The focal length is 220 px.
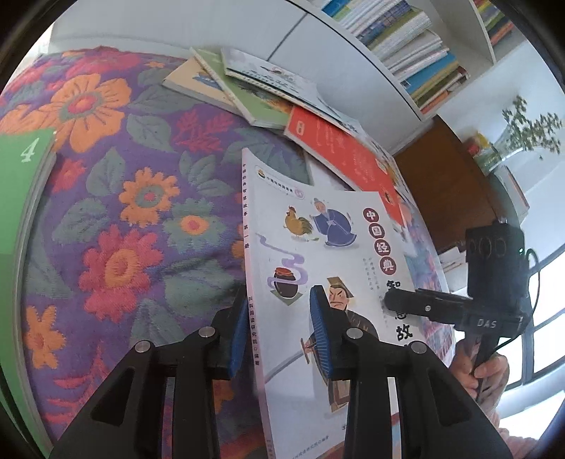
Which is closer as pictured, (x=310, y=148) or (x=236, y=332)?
(x=236, y=332)

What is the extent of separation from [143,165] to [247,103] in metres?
0.138

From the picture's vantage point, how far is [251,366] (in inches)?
4.21

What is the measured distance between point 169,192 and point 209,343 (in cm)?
9.9

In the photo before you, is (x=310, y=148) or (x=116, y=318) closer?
(x=116, y=318)

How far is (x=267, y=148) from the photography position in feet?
0.689

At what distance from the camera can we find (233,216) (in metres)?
0.149

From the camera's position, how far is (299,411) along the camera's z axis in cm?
9.7

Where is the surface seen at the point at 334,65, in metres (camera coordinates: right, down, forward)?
(0.119, -0.373, 0.358)

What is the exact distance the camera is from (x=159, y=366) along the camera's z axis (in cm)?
6.1

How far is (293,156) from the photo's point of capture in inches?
9.10

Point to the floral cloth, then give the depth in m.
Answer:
(124, 219), 0.100 m

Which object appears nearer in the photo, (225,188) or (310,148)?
(225,188)

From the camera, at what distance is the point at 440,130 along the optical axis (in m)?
0.486

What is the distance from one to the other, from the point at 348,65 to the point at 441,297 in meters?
0.485

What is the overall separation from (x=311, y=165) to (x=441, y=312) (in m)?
0.202

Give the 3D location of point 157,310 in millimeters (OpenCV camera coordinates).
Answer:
(-62, 38, 93)

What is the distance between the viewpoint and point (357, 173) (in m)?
0.272
